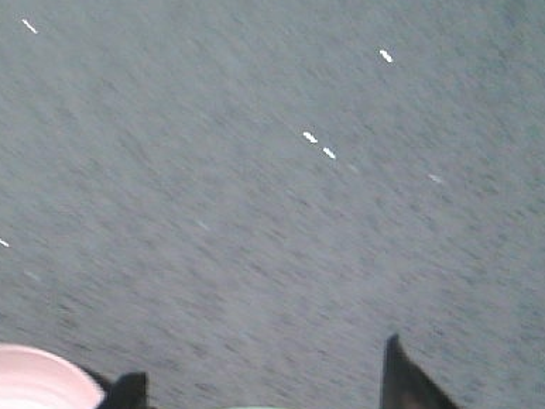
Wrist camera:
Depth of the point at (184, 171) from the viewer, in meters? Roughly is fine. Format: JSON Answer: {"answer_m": 0.48}
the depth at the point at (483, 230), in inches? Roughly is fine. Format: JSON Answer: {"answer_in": 16}
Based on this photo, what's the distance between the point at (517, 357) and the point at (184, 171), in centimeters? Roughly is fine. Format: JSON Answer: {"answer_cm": 25}
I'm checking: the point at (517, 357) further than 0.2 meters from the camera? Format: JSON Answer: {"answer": true}
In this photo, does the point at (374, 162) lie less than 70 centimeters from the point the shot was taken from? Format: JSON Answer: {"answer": true}
